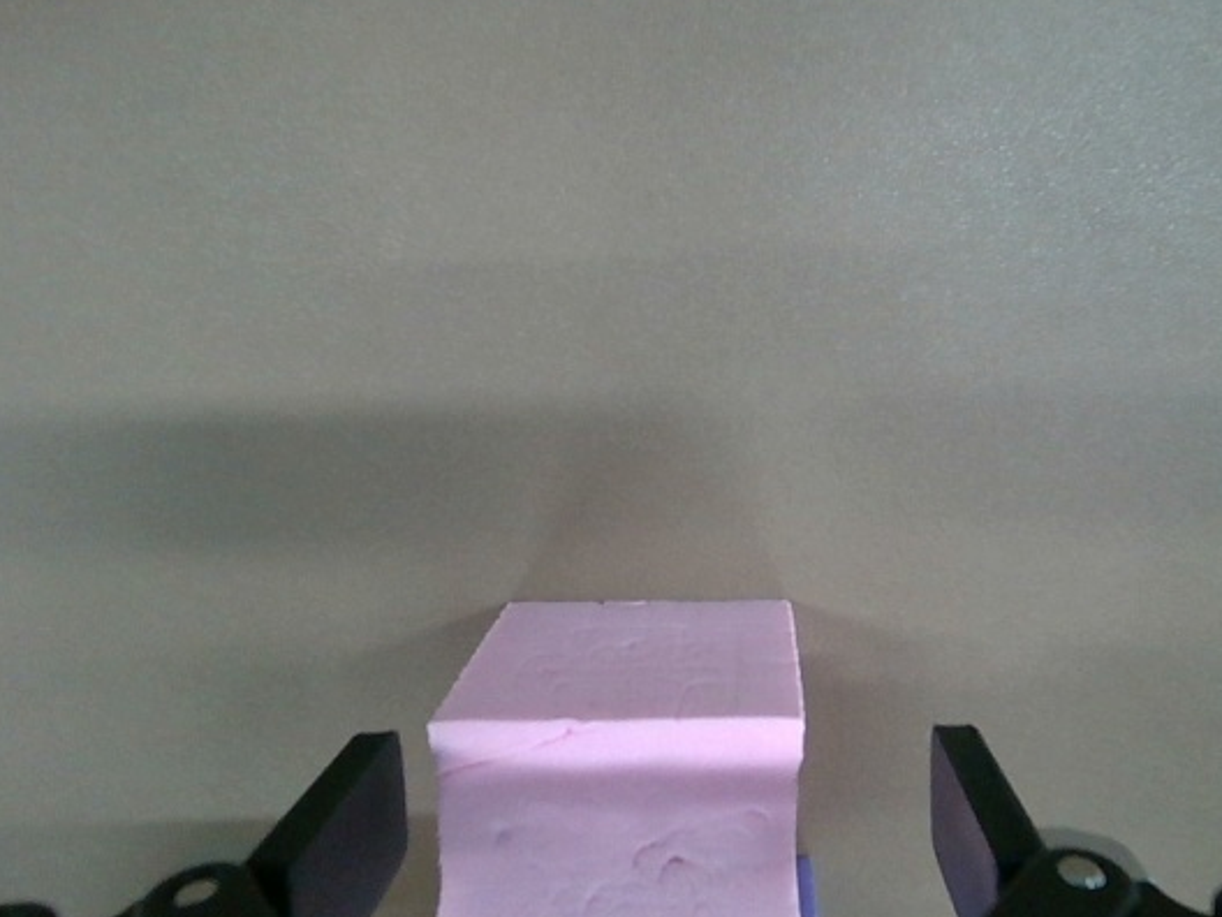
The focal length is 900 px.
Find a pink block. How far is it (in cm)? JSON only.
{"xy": [616, 744], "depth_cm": 13.8}
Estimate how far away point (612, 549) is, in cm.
19.8
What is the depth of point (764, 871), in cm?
13.9
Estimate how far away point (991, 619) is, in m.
0.200
